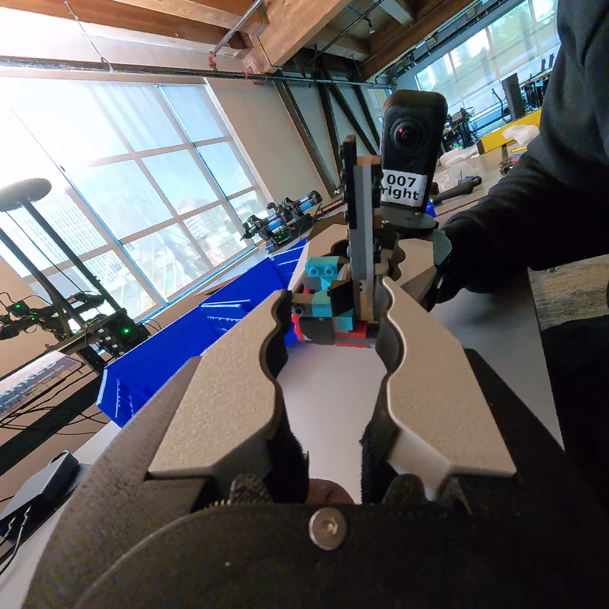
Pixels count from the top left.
Q1. Report the depth value at the pale grey table at pixel [490, 329]. In inches, please.
A1. 11.3in

Q2. How far back from the lens is the spot at pixel [453, 463] in inches?
A2. 2.3in

Q3. camera to the lego model at pixel [336, 301] distance pls
In inches, please.
A3. 5.6in

